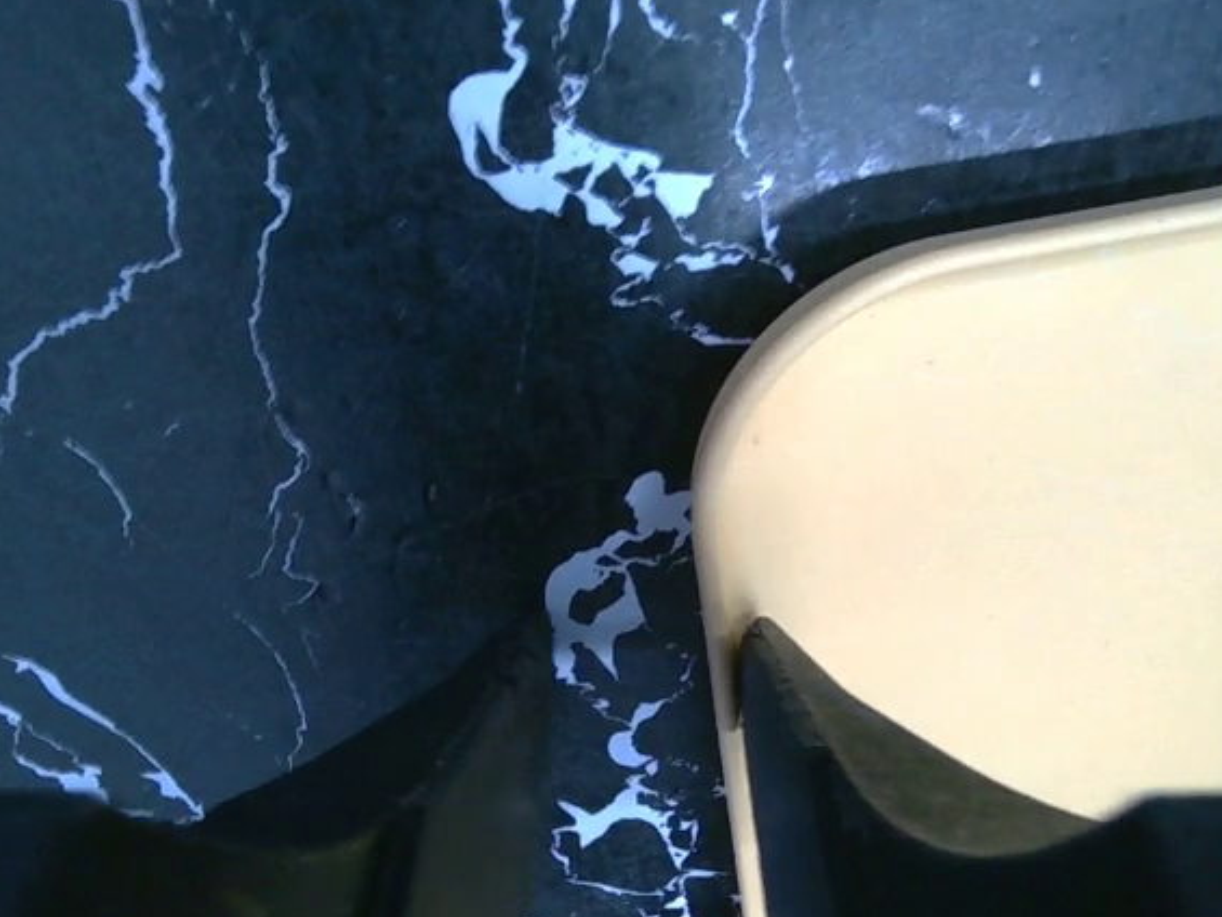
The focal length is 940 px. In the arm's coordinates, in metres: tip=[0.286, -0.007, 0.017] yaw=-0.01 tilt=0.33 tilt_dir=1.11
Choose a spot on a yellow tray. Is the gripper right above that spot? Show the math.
Yellow tray: at (1082, 444)
Spot straight below the gripper: (639, 621)
Offset right in the picture ≈ 0.068 m
Offset up in the picture ≈ 0.029 m
Picture right, in the arm's axes = (cos(yaw), sin(yaw)) = (cos(-0.01), sin(-0.01)) = (1.000, -0.010)
Picture up, in the arm's axes = (-sin(yaw), cos(yaw)) = (0.010, 1.000)
Move = offset right * picture right + offset up * picture up = 0.068 * (1.000, -0.010) + 0.029 * (0.010, 1.000) = (0.068, 0.028) m
Goal = tip + move = (0.286, -0.007) + (0.068, 0.028) = (0.354, 0.021) m
Length of the move = sqrt(0.068^2 + 0.028^2) = 0.074 m
Lined up (within 0.02 m)? 0.074 >= 0.02, so no
